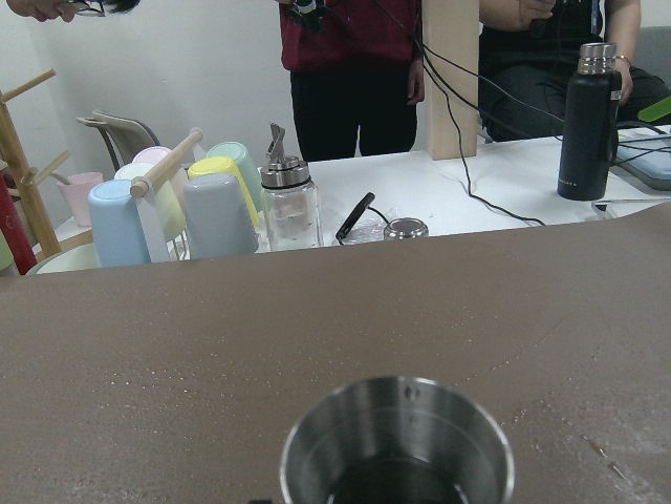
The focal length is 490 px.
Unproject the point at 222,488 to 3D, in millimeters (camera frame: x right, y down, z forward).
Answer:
(-54, 112, 234)

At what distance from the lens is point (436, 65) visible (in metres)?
0.952

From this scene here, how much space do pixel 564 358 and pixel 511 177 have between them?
0.654 metres

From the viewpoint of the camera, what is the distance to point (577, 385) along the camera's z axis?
27.1 cm

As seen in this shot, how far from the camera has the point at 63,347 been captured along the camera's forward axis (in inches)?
14.02

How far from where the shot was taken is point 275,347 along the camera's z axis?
331mm

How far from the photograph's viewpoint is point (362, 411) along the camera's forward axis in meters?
0.125

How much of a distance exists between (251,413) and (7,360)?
0.199 metres

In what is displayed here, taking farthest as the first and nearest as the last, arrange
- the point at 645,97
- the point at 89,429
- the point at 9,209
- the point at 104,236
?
the point at 645,97, the point at 9,209, the point at 104,236, the point at 89,429

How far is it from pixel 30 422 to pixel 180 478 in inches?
4.47

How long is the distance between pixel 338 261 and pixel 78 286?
0.236 meters

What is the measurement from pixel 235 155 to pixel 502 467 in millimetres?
545

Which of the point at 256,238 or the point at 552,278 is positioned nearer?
the point at 552,278

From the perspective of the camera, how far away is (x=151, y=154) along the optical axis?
2.030 ft

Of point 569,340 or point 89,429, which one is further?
point 569,340

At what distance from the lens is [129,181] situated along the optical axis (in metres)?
0.518

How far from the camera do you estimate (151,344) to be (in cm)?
34.8

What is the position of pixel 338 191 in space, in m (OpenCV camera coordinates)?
(0.004, -0.119, 0.917)

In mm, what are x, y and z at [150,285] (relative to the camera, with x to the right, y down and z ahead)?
(-163, 26, 428)

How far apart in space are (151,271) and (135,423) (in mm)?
200

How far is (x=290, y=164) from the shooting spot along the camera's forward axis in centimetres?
49.3

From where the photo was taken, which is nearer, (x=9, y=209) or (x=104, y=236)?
(x=104, y=236)

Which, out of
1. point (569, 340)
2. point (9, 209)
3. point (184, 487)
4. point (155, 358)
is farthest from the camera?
point (9, 209)
